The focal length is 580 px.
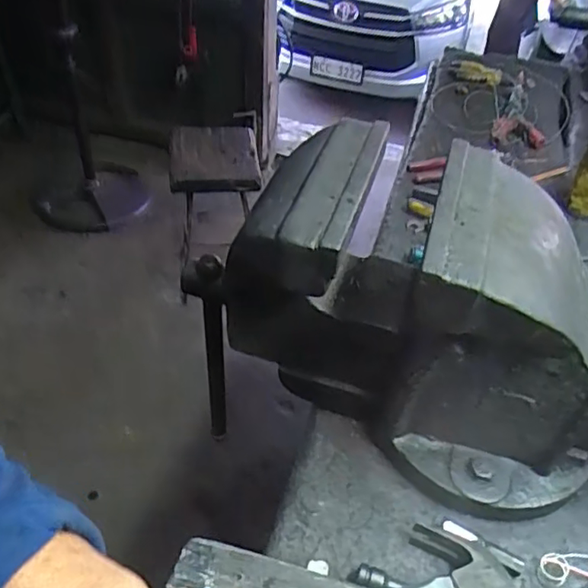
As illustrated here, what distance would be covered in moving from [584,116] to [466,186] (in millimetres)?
914

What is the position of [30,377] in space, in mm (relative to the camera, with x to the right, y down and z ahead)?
(-839, 269, 1859)

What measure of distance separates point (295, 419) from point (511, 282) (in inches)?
51.16

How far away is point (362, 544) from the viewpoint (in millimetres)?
545

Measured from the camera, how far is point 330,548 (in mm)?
539

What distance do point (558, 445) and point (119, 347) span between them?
60.23 inches

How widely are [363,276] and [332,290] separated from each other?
0.061 metres

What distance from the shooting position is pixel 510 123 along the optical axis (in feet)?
3.759

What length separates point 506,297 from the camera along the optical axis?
0.428 metres

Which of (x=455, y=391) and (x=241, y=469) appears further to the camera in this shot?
(x=241, y=469)

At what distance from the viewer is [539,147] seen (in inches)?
43.79

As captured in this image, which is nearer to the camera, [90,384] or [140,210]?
[90,384]

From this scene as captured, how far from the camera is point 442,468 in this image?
574 millimetres

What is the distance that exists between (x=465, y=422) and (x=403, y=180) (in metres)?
0.582

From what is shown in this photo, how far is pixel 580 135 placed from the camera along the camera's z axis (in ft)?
3.878

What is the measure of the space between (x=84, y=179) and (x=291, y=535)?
2019mm

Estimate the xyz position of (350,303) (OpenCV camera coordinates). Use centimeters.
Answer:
(5.7, 1.0, 57.6)

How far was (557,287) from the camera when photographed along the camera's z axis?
47.3 cm

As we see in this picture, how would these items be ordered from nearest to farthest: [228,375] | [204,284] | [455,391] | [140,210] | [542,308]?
[542,308]
[455,391]
[204,284]
[228,375]
[140,210]

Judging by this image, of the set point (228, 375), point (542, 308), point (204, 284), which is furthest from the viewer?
point (228, 375)

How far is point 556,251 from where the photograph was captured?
0.503 meters

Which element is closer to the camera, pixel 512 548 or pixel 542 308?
pixel 542 308

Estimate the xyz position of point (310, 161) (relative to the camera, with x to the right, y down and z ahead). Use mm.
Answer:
(15, -117, 533)
